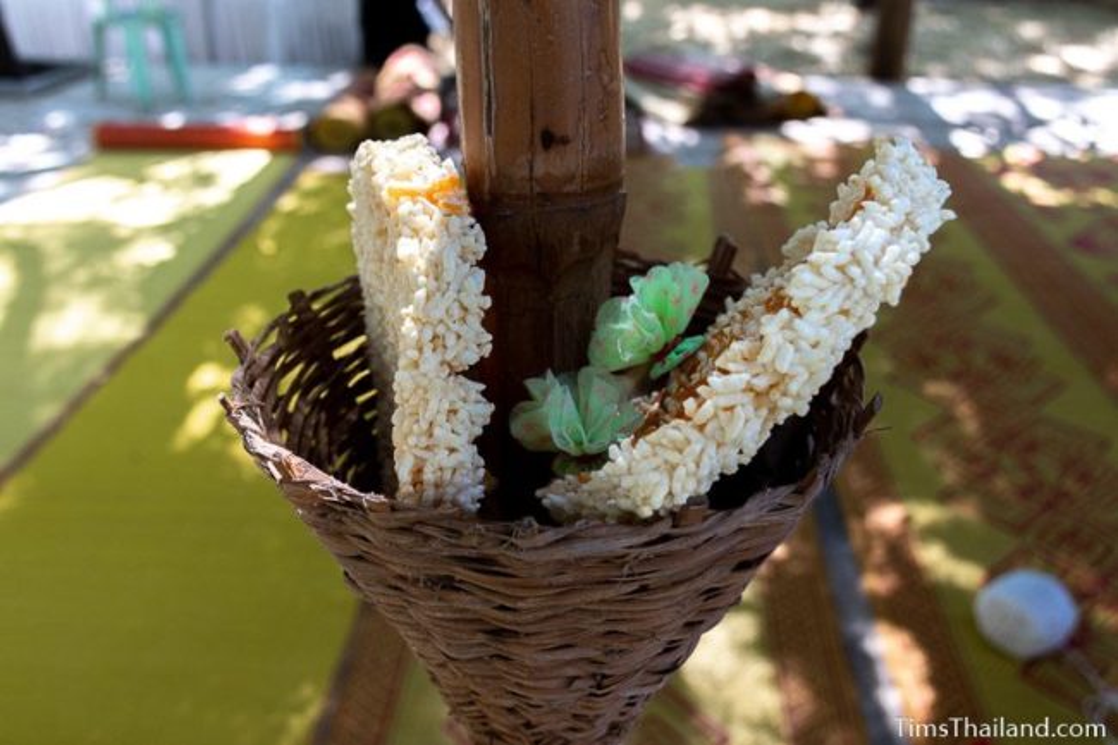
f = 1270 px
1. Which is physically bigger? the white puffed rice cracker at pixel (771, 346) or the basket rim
the basket rim
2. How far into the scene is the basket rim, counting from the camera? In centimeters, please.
24.4 centimeters
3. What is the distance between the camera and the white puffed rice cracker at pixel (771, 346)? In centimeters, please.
24.6 centimeters
